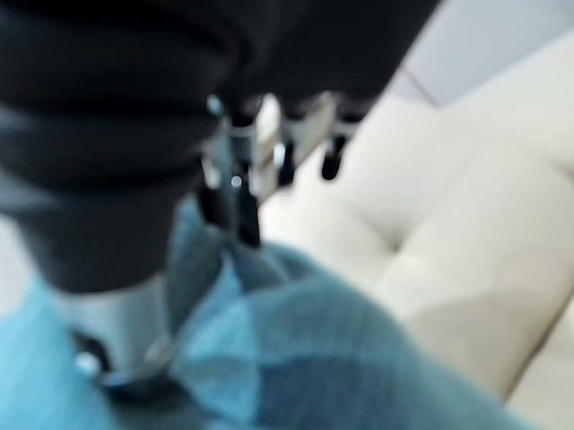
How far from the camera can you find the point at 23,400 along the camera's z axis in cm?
7.5

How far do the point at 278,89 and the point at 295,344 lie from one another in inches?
3.10

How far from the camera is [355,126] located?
0.378 ft

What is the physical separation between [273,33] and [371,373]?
0.319 ft

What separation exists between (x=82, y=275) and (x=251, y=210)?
63 mm

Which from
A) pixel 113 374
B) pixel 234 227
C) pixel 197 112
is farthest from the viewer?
pixel 234 227

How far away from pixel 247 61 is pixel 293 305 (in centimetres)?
7.4

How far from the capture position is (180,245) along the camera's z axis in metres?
0.102

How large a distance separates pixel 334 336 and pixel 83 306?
7.2 cm

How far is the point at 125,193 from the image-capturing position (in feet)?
0.179

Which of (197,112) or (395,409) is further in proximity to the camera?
(395,409)

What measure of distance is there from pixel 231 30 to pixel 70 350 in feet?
0.307

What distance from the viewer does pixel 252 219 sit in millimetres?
112

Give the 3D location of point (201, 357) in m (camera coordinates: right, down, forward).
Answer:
(-0.023, 0.041, 0.091)

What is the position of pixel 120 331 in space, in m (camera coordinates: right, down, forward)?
(-0.040, 0.027, 0.074)

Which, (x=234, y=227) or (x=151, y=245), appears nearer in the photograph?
(x=151, y=245)

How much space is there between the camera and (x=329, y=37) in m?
0.067

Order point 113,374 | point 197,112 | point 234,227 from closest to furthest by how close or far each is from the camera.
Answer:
point 197,112 < point 113,374 < point 234,227

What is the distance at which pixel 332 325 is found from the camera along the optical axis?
95 mm

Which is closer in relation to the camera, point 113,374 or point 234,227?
point 113,374

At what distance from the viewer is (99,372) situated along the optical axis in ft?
0.263

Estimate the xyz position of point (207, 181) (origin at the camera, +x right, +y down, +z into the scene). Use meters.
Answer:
(-0.025, -0.018, 0.107)

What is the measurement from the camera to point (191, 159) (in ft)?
0.200
